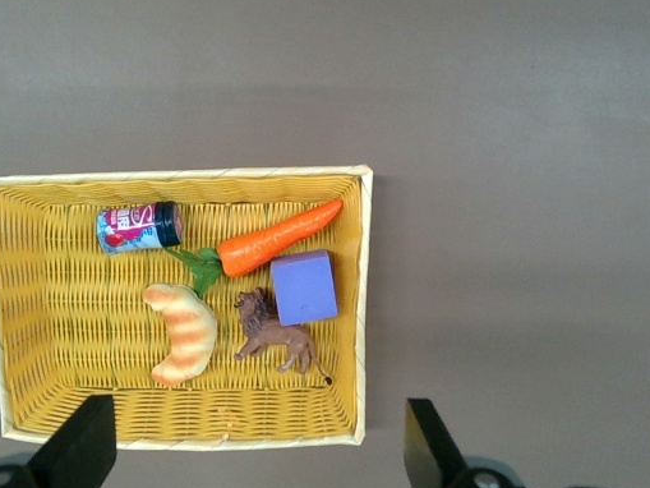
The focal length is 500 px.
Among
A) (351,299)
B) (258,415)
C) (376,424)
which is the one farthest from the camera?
(376,424)

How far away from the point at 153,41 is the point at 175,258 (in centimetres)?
23.4

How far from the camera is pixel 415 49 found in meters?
0.519

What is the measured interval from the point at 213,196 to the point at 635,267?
18.40 inches

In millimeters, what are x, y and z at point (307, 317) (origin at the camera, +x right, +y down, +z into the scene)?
(-18, 73, 495)

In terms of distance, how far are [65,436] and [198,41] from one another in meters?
0.472

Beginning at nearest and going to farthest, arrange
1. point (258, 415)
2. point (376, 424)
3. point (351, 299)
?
1. point (351, 299)
2. point (258, 415)
3. point (376, 424)

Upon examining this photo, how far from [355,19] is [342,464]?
500 millimetres

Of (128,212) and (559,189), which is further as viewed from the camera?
(559,189)

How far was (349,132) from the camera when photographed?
1.739 ft

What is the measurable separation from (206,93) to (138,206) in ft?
0.457

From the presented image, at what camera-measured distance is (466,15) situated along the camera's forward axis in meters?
0.516

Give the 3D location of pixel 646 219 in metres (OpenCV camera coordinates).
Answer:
(0.352, -0.028, 0.556)

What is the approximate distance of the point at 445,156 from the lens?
538 millimetres

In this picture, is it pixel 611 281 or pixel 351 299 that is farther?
pixel 611 281

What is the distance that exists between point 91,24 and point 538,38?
1.548 feet

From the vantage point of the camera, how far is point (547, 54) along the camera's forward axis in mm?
525

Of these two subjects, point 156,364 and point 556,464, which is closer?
point 156,364

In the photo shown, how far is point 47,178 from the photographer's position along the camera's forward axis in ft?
1.452

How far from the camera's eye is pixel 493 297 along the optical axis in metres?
0.563

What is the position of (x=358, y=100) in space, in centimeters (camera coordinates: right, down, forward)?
(3.5, -15.3, 52.5)

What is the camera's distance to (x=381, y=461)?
58.9 centimetres

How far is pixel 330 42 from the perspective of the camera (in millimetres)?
514
